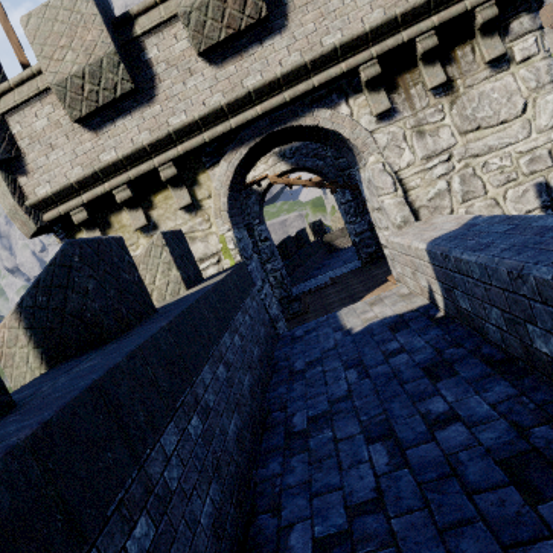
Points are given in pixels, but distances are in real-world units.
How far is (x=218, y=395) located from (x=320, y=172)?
1427 cm

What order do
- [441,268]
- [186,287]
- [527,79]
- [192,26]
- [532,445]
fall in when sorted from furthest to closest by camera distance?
[527,79], [192,26], [186,287], [441,268], [532,445]

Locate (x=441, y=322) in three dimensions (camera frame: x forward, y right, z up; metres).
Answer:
(6.74, 2.19, -0.66)

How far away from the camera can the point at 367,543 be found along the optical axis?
9.75ft

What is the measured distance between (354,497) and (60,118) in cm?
872

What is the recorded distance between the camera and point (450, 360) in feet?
17.4

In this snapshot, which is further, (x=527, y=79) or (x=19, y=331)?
(x=527, y=79)

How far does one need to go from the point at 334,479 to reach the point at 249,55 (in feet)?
24.9

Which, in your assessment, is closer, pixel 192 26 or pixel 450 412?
pixel 450 412

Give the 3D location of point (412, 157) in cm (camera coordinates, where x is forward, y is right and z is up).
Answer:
(958, 246, 212)

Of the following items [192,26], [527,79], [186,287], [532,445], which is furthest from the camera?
[527,79]

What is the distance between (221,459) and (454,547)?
183 centimetres

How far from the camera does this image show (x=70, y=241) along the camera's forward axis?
4.30m

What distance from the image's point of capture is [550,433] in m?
3.41

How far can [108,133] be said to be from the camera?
9270mm

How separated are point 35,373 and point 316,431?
2821mm

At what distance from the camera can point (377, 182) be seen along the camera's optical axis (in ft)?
31.3

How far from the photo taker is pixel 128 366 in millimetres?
2898

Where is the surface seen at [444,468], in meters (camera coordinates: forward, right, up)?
(3.45, 1.19, -1.38)

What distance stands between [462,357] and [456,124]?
5.65 metres

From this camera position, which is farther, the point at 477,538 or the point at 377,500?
the point at 377,500

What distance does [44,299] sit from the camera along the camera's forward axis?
4330 mm

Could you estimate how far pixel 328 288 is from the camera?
1608cm
